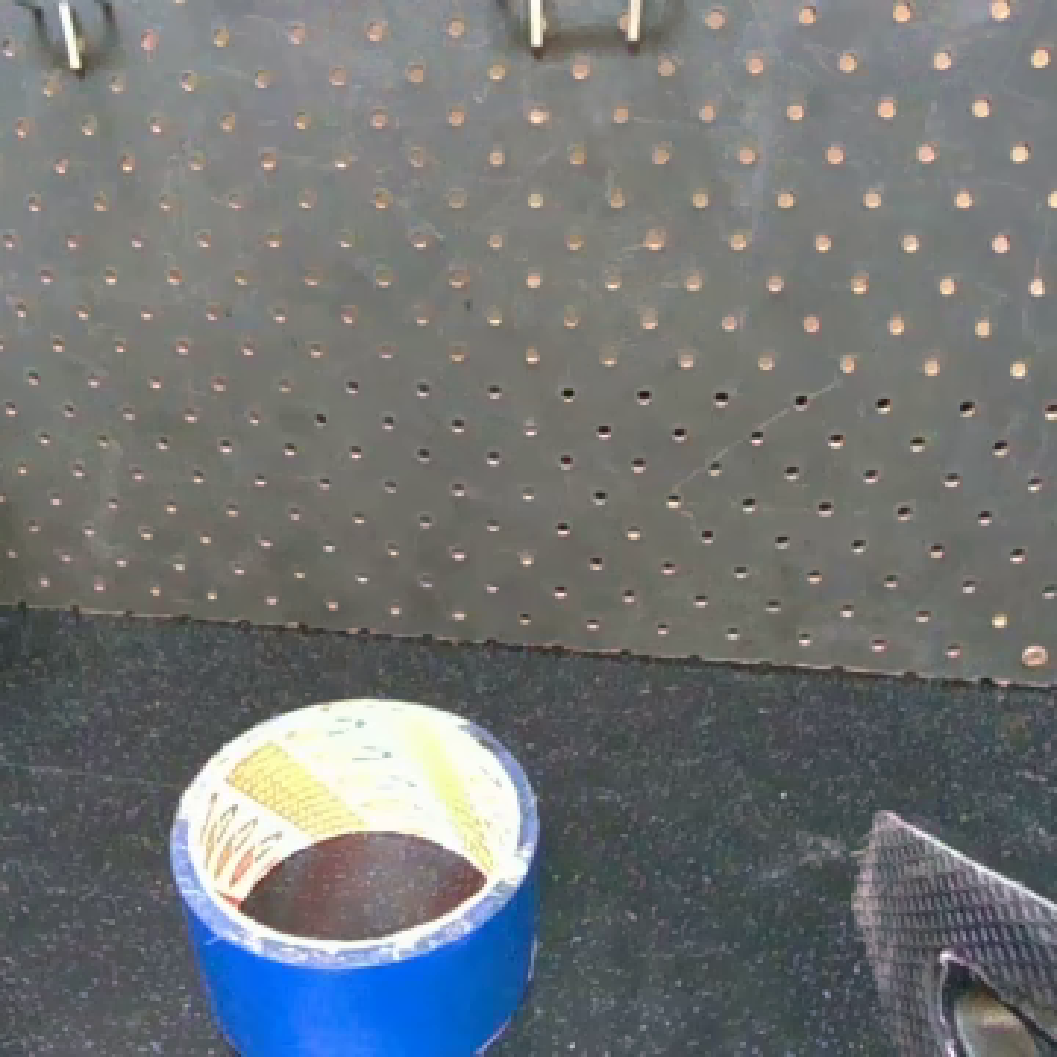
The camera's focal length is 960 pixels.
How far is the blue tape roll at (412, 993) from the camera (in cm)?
23.3
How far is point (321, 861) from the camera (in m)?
0.29
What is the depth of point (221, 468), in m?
0.38
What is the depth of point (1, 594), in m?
0.43
